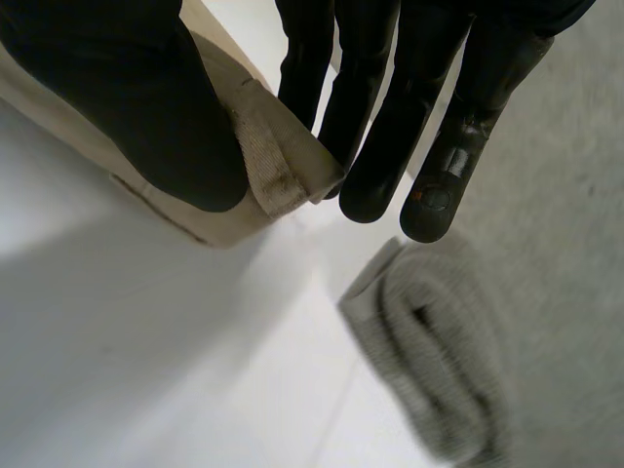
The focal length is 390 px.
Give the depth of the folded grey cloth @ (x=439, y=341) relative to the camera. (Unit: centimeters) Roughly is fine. 28 centimeters
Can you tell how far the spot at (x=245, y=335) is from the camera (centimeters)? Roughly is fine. 23 centimeters
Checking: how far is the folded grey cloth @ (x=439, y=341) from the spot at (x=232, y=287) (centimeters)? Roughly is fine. 16 centimeters
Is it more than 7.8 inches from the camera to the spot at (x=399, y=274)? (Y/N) Y
